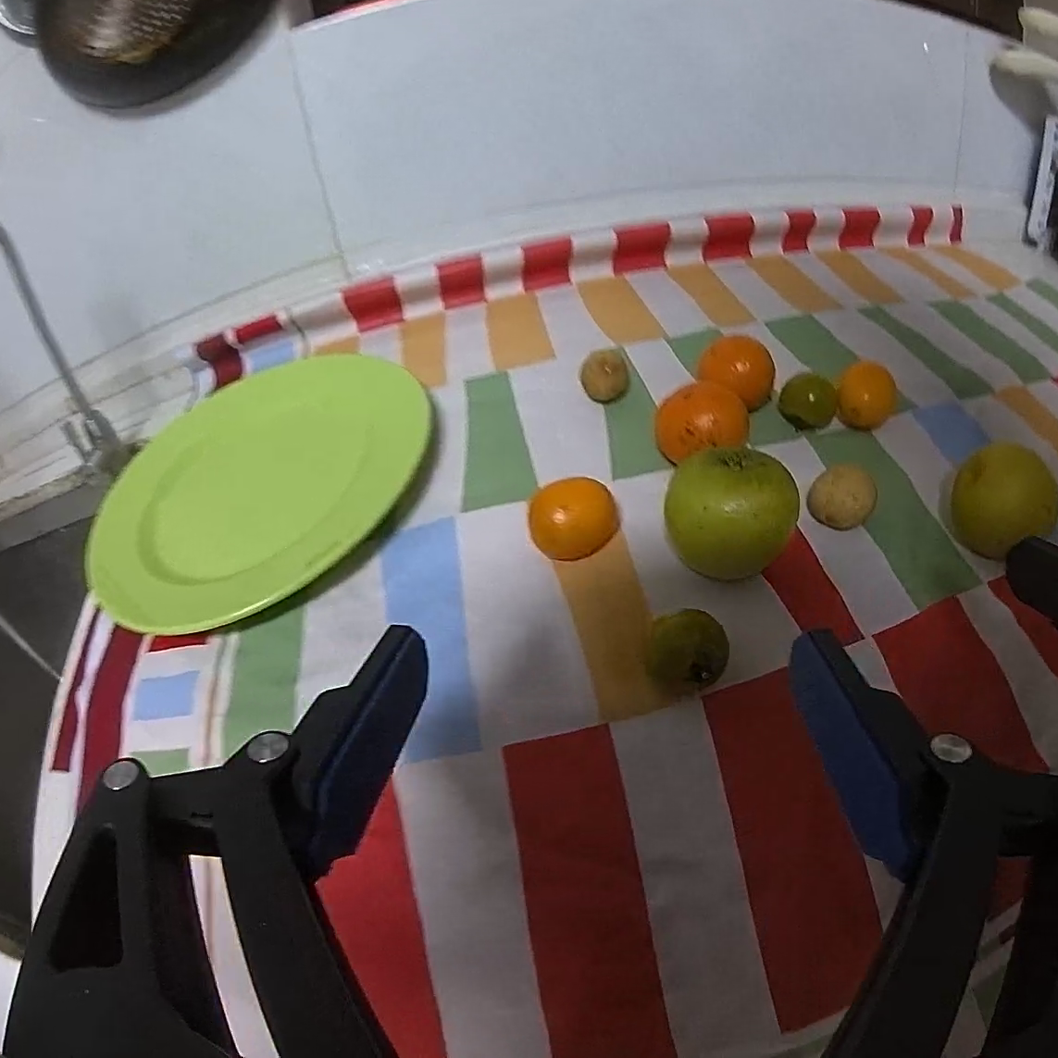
Could you figure out which of the empty green plate and the small dark green fruit at (687,648) is farther away? Tell me briefly. Answer: Farther: the empty green plate
Give me the range from the camera to the green apple. I need it in m. Tell me briefly. Answer: 0.188 m, roughly.
I'm curious how wide the small dark green fruit at (687,648) is. I need it in m. Tell me briefly. Answer: Roughly 0.027 m.
I'd like the distance from the camera to the yellow-green pear-like fruit at (1002,500). I need it in m. Answer in a sentence. Answer: Its depth is about 0.183 m.
